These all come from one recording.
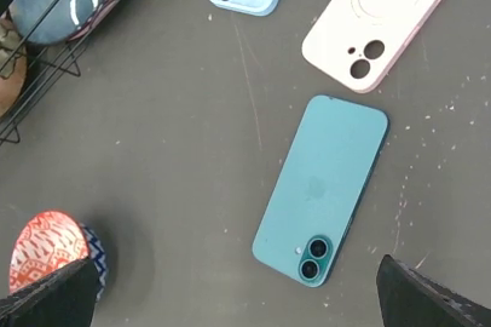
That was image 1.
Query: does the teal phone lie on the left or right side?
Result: right
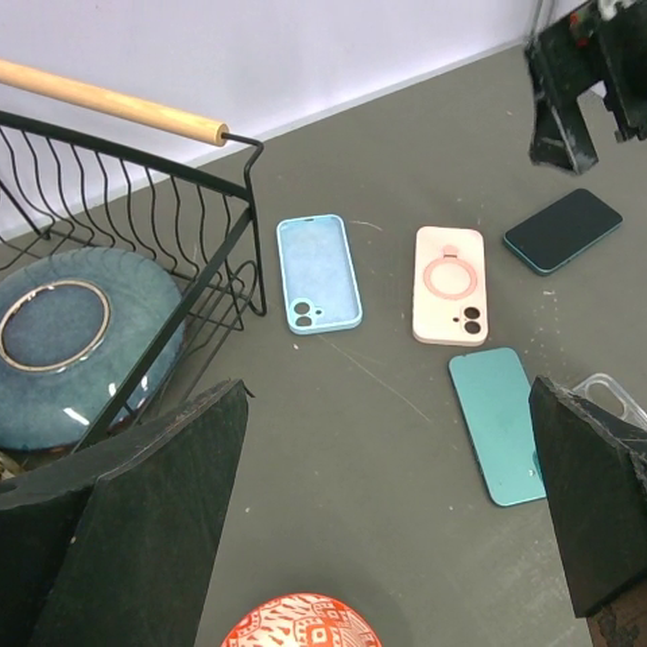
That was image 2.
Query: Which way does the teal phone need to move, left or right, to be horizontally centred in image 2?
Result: left
